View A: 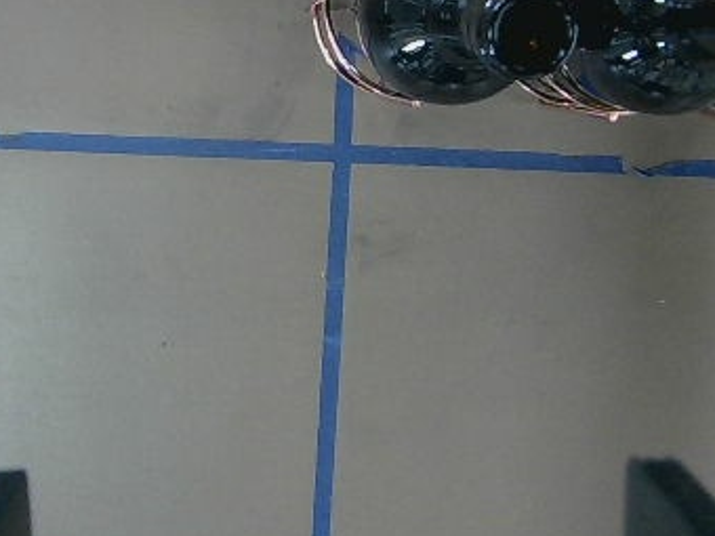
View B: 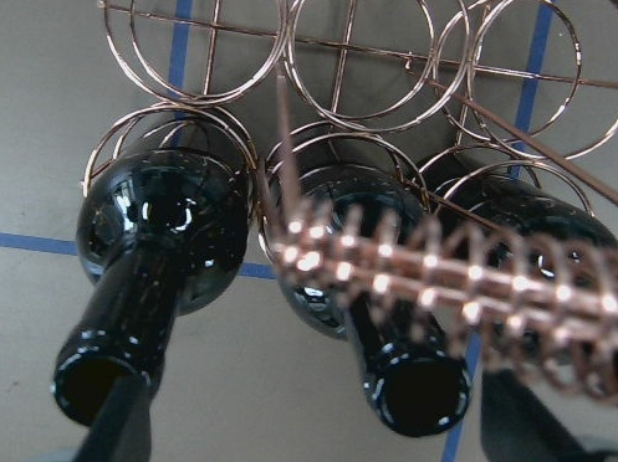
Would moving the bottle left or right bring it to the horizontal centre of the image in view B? right
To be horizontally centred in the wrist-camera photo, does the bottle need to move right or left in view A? left
